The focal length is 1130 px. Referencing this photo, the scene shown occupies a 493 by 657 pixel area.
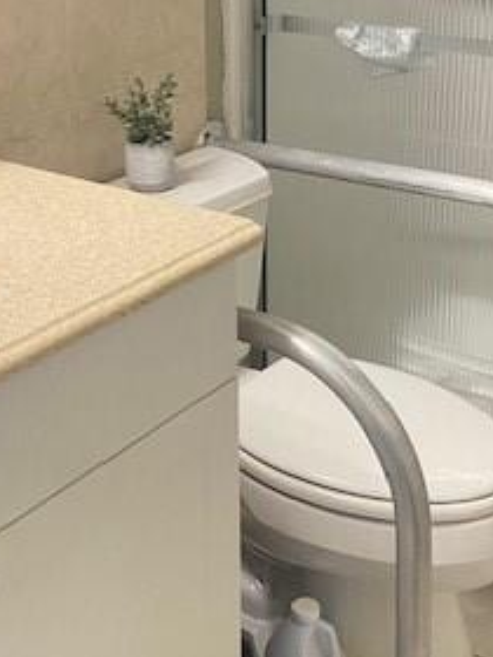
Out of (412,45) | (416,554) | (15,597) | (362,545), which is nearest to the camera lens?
(15,597)

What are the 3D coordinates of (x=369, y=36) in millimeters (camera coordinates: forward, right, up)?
(1896, 212, 501)

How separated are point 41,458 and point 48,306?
0.14 metres

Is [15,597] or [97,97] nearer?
[15,597]

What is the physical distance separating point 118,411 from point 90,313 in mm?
133

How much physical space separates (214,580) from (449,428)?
472 mm

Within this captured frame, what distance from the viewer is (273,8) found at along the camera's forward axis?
78.2 inches

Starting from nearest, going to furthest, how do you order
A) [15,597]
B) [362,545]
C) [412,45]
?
[15,597], [362,545], [412,45]

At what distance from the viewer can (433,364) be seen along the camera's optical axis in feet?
6.79

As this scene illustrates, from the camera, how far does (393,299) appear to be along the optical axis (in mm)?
2074

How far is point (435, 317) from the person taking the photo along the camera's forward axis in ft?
6.68

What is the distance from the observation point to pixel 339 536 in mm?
1541

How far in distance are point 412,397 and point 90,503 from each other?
2.38 feet

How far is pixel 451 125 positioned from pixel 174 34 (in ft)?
1.60

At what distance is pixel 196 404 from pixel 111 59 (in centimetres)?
72

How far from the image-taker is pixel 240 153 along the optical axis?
181 cm

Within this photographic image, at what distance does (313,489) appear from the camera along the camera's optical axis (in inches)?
60.9

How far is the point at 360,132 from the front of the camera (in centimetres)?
198

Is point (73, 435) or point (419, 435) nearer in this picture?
point (73, 435)

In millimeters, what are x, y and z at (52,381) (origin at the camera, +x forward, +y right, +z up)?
(1024, -175, -47)

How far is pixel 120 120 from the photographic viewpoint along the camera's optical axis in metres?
1.73

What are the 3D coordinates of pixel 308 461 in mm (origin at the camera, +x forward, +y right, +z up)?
(1576, 84, -178)

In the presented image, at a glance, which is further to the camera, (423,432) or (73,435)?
(423,432)
